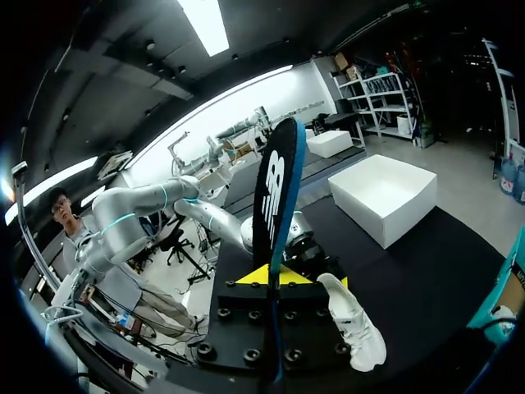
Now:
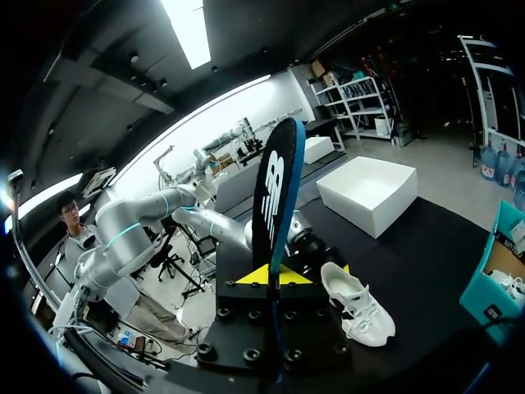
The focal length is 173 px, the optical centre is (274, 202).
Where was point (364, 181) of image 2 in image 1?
[380, 182]
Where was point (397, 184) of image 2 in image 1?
[415, 190]
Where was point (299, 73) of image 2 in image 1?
[322, 65]
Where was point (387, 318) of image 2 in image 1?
[379, 344]
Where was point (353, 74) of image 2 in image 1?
[376, 69]
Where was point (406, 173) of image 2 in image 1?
[426, 179]
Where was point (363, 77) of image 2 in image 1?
[387, 73]
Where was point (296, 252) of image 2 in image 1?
[293, 257]
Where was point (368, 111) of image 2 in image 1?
[391, 108]
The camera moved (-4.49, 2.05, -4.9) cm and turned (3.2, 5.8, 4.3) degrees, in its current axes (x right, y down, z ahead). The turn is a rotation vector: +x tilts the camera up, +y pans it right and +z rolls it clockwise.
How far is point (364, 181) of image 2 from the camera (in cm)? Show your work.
In image 1: (380, 182)
Lens distortion: too large to triangulate
Estimated depth ≈ 84.9 cm
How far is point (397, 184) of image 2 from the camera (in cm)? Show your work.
In image 1: (415, 190)
Lens distortion: too large to triangulate
Estimated depth ≈ 62.2 cm
